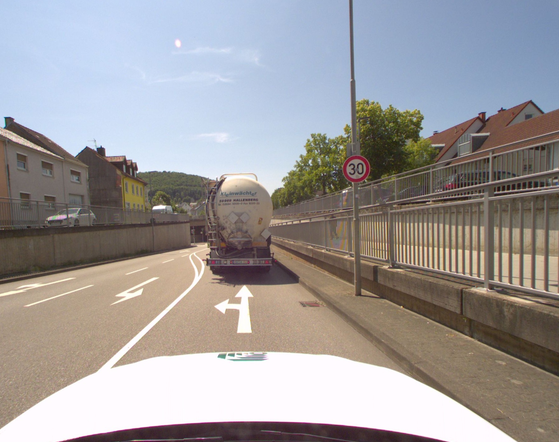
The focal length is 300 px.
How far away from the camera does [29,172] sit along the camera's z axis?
73.2 feet

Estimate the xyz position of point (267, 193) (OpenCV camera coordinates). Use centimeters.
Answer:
(-50, -98, 1106)

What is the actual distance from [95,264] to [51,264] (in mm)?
2526

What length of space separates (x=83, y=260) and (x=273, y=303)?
15.4 metres

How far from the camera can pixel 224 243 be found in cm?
1100

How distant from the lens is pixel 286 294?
8026 mm

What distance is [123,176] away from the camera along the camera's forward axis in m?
43.7

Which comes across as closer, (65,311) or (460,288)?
(460,288)

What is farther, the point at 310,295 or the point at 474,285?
the point at 310,295

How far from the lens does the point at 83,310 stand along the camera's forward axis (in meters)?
5.94

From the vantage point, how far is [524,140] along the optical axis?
8233 millimetres

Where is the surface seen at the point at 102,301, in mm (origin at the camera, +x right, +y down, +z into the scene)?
(-4304, 1928, 6780)

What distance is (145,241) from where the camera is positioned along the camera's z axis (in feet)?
93.1

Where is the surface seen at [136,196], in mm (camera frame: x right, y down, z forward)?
(-24625, -4154, 49687)

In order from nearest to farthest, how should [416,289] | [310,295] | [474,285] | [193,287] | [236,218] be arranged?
1. [474,285]
2. [416,289]
3. [310,295]
4. [193,287]
5. [236,218]

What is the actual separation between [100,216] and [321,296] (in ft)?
59.7

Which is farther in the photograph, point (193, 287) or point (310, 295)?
point (193, 287)

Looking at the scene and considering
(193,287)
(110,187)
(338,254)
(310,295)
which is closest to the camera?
(310,295)

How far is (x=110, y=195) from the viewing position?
140 feet

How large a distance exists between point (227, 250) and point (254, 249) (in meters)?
0.98

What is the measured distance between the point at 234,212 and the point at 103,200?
40353 mm

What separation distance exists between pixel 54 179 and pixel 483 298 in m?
32.2

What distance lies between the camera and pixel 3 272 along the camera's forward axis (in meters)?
10.8
